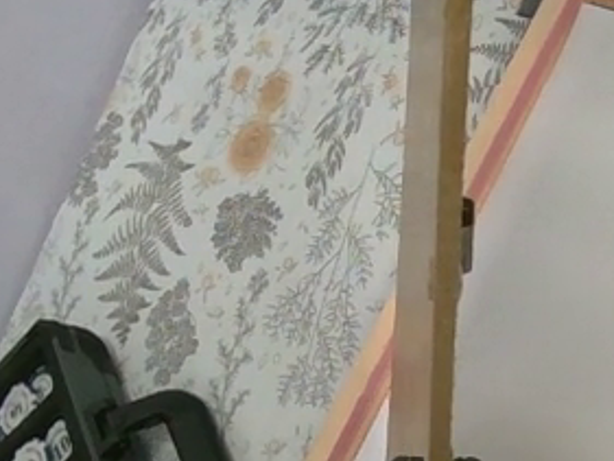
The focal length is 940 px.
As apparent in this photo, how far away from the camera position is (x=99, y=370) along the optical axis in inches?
26.28

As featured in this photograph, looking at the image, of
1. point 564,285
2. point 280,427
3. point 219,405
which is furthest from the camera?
point 219,405

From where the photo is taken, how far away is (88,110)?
0.803 m

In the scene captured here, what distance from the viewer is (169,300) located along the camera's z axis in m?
0.681

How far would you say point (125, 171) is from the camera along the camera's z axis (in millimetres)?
758

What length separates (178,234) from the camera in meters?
0.695

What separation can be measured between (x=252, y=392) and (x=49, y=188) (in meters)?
0.289

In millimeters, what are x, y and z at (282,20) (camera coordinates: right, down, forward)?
(-13, -145, 692)

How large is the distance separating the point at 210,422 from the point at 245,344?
0.181 ft

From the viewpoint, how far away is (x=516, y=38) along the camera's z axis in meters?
0.552

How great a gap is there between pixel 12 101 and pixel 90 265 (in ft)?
0.436

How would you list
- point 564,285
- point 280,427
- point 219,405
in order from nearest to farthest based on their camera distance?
point 564,285 → point 280,427 → point 219,405

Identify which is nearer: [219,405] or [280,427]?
[280,427]

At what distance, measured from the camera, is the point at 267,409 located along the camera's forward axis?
1.931 feet

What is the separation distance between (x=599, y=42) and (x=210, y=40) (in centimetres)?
32.5

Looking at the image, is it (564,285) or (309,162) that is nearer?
(564,285)

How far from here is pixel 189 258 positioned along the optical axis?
2.232ft

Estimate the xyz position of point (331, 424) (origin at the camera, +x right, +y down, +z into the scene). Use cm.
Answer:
(1.4, 11.2, 53.6)

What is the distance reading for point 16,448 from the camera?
26.07 inches

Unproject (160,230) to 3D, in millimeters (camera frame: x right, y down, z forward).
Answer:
(-103, 2, 711)

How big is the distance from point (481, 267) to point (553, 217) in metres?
0.050

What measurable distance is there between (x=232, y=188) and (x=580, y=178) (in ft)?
0.868
